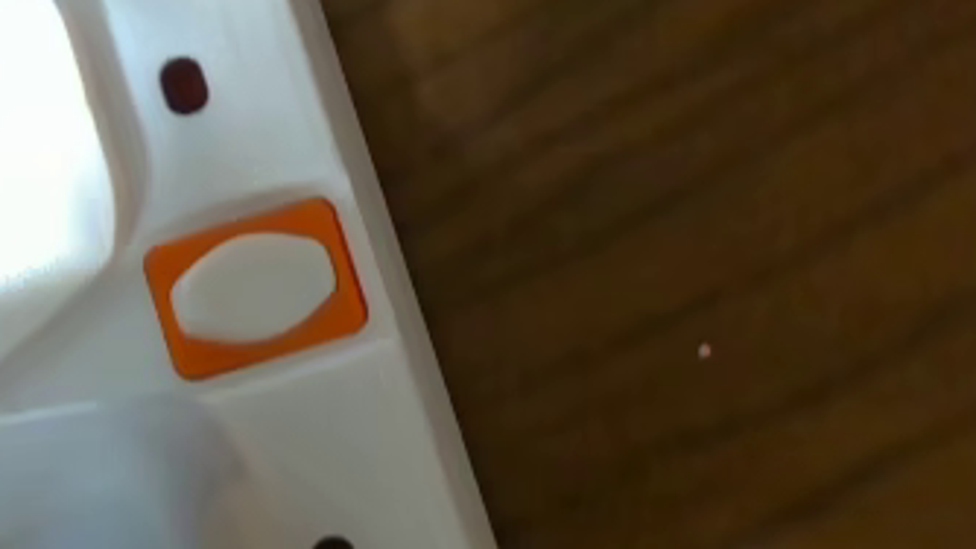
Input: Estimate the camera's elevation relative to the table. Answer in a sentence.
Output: The lens's height over the table is 12.2 cm.
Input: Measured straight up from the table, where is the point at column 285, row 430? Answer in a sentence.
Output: The point at column 285, row 430 is 2.4 cm above the table.
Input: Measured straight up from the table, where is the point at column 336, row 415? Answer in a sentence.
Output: Measured up from the table, the point at column 336, row 415 is at 2.2 cm.
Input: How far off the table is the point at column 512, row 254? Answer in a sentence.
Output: Measured up from the table, the point at column 512, row 254 is at 0.0 cm.
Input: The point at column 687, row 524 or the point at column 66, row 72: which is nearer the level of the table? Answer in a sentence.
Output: Of the point at column 687, row 524 and the point at column 66, row 72, the point at column 687, row 524 is lower.
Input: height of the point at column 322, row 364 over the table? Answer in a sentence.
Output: The point at column 322, row 364 is 2.1 cm above the table.
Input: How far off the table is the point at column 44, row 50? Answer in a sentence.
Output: The point at column 44, row 50 is 3.0 cm above the table.
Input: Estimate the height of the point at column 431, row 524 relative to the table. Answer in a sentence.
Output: The point at column 431, row 524 is 1.9 cm above the table.
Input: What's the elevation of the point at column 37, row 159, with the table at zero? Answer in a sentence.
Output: Relative to the table, the height of the point at column 37, row 159 is 3.0 cm.
